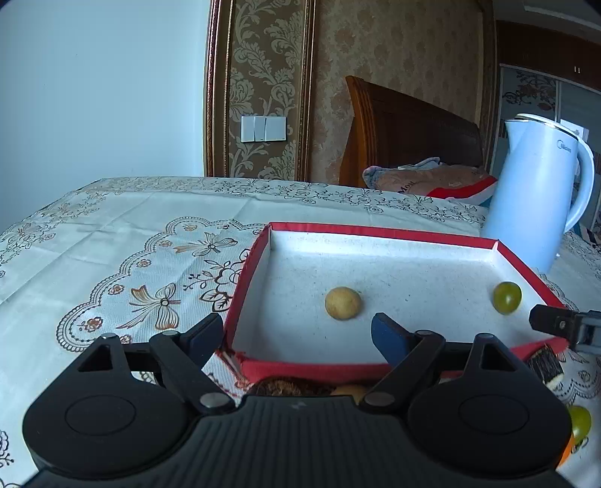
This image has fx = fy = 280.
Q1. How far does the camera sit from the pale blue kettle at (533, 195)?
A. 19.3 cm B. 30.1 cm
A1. B

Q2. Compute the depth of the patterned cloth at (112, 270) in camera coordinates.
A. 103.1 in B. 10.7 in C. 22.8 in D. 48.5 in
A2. B

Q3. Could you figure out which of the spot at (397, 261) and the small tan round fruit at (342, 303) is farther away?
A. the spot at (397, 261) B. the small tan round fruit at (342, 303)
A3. A

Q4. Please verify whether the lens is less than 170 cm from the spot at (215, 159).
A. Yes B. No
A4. A

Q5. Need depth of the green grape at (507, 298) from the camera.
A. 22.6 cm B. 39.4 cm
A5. A

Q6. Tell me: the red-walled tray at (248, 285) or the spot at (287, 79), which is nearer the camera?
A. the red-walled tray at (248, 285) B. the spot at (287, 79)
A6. A

